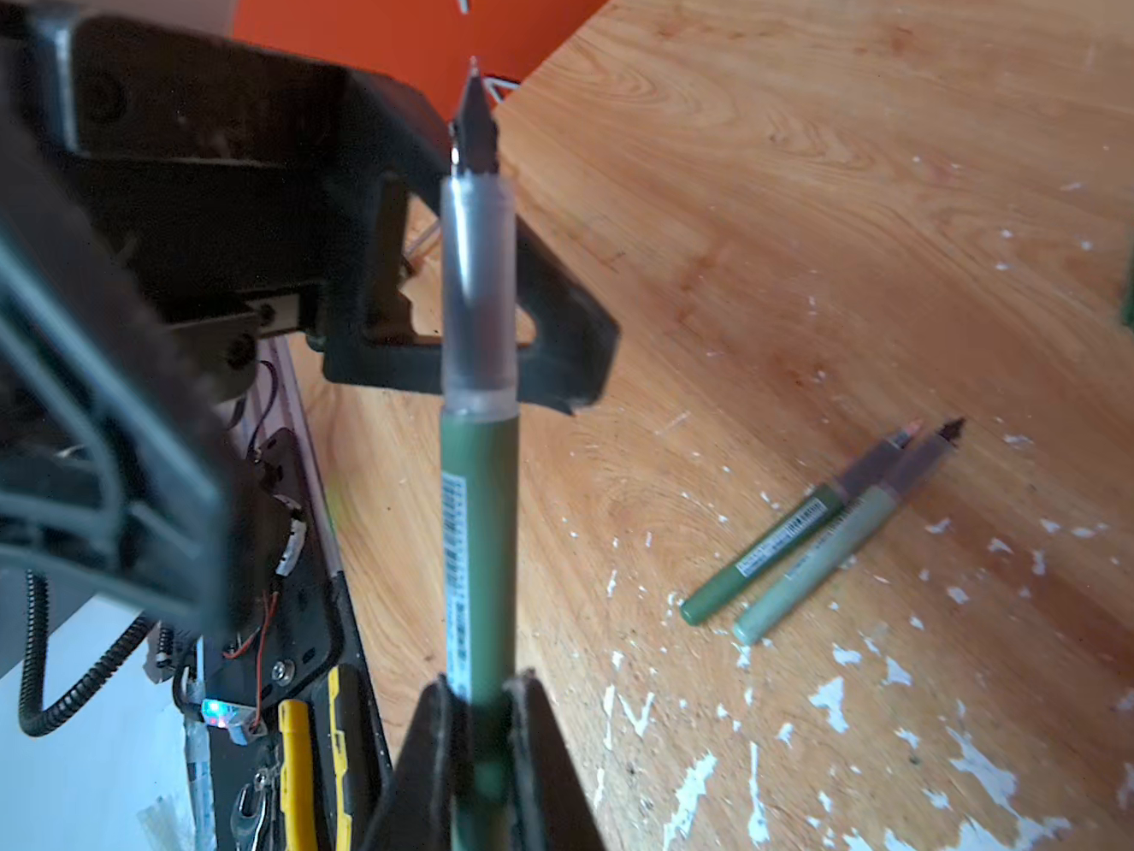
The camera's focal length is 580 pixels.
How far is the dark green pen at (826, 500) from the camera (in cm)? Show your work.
Actual span ≈ 12.7 cm
Edges: (683, 618), (920, 423)
Span in the image = √((920 - 683)² + (618 - 423)²) = 307 px
Distance = focal length · actual span / span in the image = 580 · 12.7 / 307 = 24.0 cm
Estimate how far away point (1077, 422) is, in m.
0.218
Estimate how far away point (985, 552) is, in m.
0.213
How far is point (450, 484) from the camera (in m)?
0.079
